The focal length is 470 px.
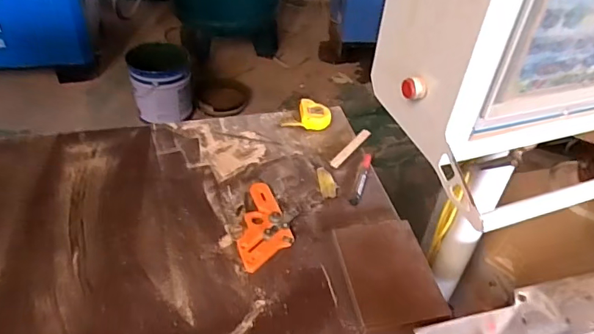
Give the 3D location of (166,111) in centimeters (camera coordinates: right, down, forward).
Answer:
(-59.5, -25.6, 220.3)

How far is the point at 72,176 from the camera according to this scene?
0.90m

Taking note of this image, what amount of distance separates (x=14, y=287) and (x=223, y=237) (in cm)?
30.5

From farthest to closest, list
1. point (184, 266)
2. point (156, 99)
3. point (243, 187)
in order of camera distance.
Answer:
point (156, 99) → point (243, 187) → point (184, 266)

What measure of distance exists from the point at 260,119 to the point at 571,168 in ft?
3.21

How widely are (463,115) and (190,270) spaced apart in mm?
479

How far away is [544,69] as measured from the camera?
527 mm

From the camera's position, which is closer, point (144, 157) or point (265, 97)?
point (144, 157)

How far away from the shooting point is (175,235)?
80.4cm

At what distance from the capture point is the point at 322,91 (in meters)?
2.59

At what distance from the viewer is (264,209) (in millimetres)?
844

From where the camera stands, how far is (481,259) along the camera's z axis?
1.16 meters

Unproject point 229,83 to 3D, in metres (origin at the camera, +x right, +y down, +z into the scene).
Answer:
(-0.350, -0.442, 2.507)

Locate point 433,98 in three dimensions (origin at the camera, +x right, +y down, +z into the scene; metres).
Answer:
(0.162, -0.082, 0.547)

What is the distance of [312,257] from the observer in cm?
78.3

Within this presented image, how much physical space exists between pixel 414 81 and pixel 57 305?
58.7 centimetres

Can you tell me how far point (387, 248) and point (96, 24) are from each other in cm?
233.1

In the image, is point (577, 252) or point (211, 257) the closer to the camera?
point (211, 257)

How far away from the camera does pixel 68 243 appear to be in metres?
0.79

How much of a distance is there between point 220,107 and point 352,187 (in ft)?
5.34

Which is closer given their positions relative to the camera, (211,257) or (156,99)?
(211,257)

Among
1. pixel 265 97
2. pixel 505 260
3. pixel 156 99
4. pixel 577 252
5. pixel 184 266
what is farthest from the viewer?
pixel 265 97

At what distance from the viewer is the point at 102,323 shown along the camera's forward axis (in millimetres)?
683
